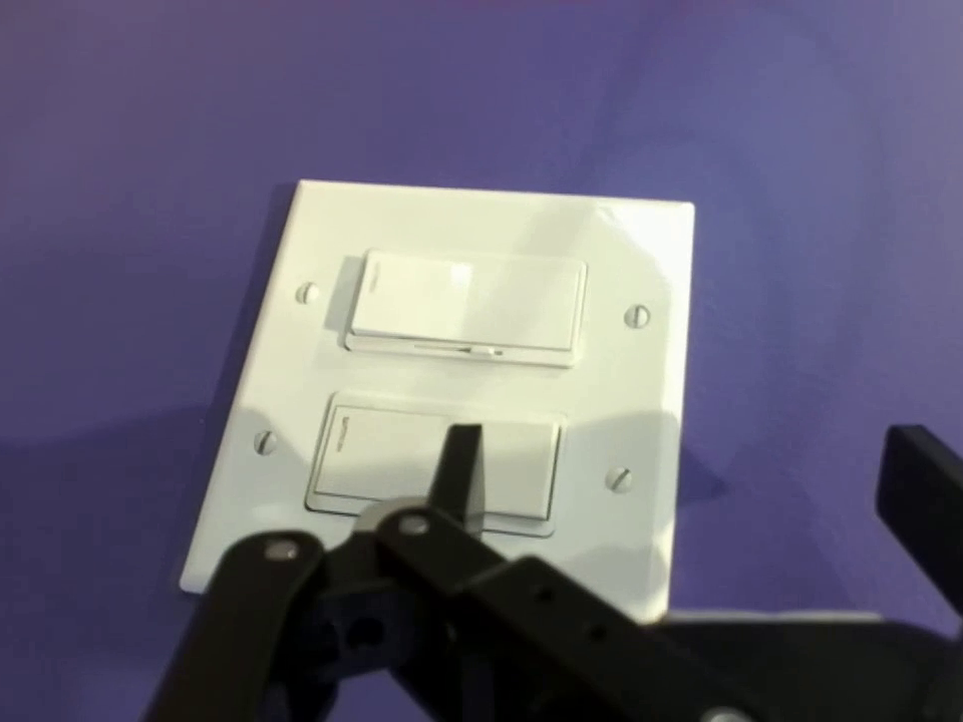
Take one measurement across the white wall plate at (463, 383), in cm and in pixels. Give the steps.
Physical size ≈ 12.4 cm
Edges: (238, 385), (682, 413)
Size in pixels = √((682 - 238)² + (413 - 385)²) = 445 px
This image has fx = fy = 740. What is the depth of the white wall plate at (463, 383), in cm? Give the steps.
Depth = focal length × physical size / size in pixels = 740 × 12.4 / 445 = 20.6 cm
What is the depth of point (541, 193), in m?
0.229
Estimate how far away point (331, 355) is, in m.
0.209
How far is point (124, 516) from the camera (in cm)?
20.0
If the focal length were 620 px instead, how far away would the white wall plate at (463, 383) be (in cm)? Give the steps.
Depth = focal length × physical size / size in pixels = 620 × 12.4 / 445 = 17.3 cm
